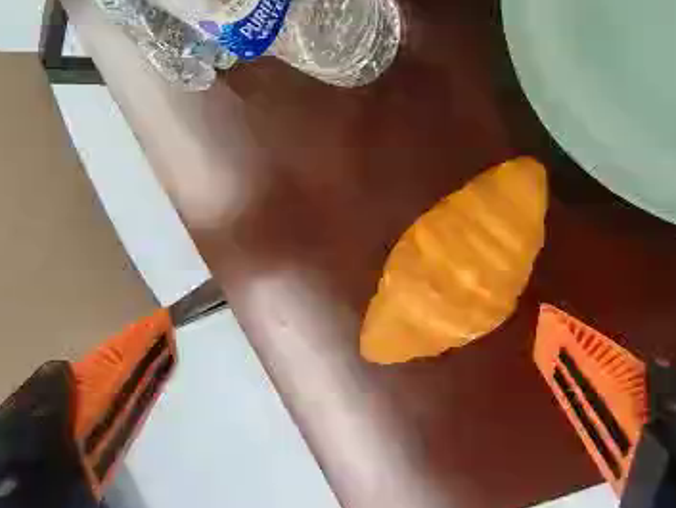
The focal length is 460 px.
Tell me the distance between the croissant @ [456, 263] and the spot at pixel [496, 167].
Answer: 5.3 centimeters
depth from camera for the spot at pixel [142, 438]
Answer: 163.8 centimeters
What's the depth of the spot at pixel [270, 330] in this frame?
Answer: 33.5 centimeters
